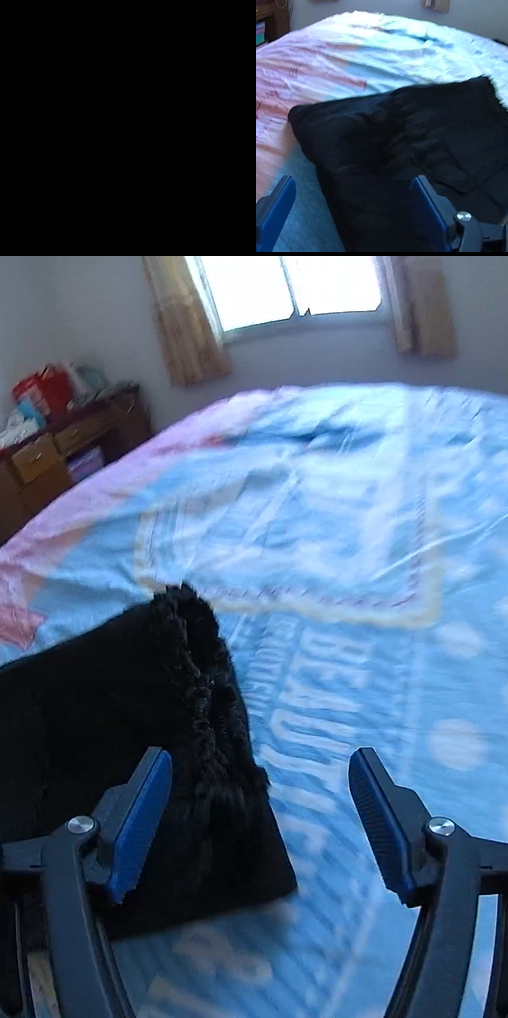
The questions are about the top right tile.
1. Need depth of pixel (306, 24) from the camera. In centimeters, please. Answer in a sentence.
In camera coordinates, pixel (306, 24) has a depth of 196.6 cm.
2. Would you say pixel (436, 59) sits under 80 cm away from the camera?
Yes.
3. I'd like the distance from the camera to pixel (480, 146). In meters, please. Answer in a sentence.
Pixel (480, 146) has a depth from the camera of 0.209 m.
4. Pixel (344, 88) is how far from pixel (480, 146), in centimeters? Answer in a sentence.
The segment joining pixel (480, 146) and pixel (344, 88) has a length of 20.9 cm.
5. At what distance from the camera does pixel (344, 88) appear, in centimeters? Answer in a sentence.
Along the camera's viewing axis, pixel (344, 88) is 28.4 cm out.
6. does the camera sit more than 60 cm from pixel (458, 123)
No.
